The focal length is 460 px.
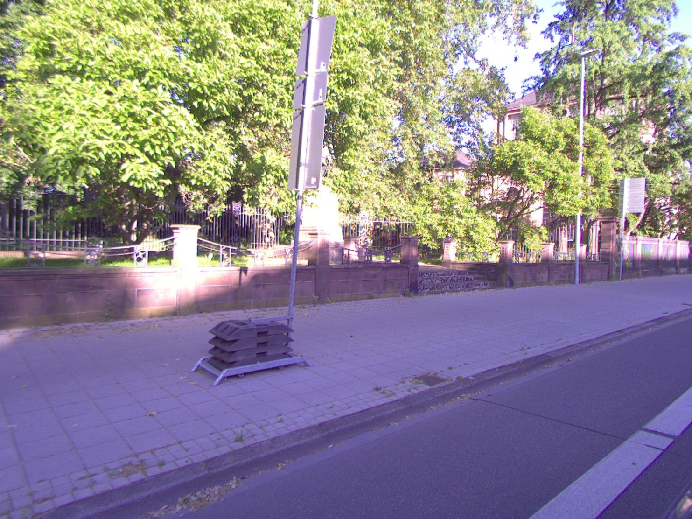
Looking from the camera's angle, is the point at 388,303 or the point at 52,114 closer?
the point at 52,114

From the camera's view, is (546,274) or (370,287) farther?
(546,274)

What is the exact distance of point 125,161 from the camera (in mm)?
5802

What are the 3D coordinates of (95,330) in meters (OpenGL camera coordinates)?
(-3.44, -0.94, -6.32)

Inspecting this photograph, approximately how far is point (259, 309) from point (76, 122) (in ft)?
14.0

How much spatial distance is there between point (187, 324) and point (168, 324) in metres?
0.29

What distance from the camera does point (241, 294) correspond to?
8607 millimetres

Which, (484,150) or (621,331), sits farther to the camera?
(484,150)

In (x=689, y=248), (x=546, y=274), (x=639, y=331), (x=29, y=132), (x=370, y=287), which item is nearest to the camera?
(x=29, y=132)

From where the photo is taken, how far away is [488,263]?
15621 millimetres

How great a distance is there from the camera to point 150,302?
7.50 m

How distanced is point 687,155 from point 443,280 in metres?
21.3

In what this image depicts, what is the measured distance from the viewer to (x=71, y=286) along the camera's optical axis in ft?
22.0

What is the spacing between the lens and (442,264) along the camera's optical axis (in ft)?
55.8

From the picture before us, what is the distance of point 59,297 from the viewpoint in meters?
6.62

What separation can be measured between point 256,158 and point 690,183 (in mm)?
34338

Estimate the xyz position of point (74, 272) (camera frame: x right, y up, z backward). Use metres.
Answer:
(-3.98, -0.19, -6.72)

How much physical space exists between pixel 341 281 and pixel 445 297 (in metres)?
2.89

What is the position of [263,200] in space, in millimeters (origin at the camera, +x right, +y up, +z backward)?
(-1435, 988, -7978)

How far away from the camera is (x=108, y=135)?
5.67 m

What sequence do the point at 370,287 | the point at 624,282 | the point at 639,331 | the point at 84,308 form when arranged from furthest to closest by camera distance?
1. the point at 624,282
2. the point at 370,287
3. the point at 639,331
4. the point at 84,308

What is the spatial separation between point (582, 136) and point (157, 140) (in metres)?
16.6

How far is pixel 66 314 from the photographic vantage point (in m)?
6.69
